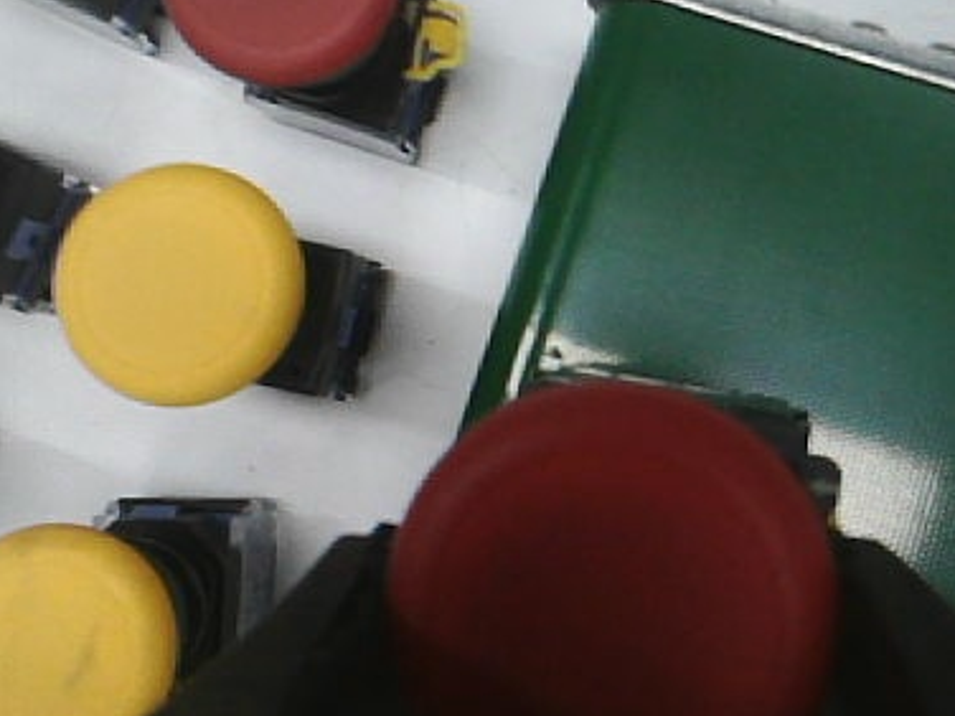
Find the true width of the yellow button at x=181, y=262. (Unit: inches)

1.5 inches

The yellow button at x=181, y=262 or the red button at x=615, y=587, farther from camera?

the yellow button

